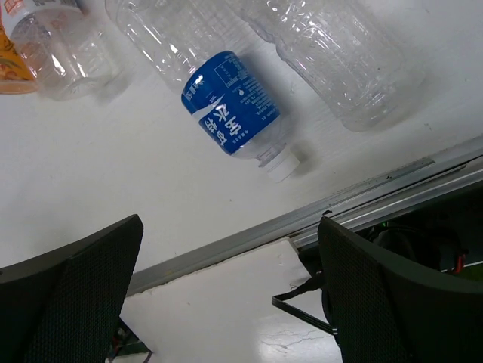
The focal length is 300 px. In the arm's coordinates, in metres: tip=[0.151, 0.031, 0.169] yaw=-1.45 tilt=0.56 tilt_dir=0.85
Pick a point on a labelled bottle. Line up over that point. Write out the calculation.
Labelled bottle: at (173, 32)
Going straight down, the gripper lands at: (300, 132)
Offset right in the image ≈ -0.133 m
Offset up in the image ≈ 0.084 m
Image right, in the arm's axes = (cos(yaw), sin(yaw)) = (cos(-1.45), sin(-1.45)) = (0.121, -0.993)
Image up, in the arm's axes = (-sin(yaw), cos(yaw)) = (0.993, 0.121)
Move = offset right × image right + offset up × image up = -0.133 × (0.121, -0.993) + 0.084 × (0.993, 0.121) = (0.067, 0.142) m
Goal = tip + move = (0.151, 0.031) + (0.067, 0.142) = (0.218, 0.173) m
Length of the move = √(0.067² + 0.142²) = 0.157 m
Lined up to begin with (within 0.02 m)? 0.157 ≥ 0.02, so no
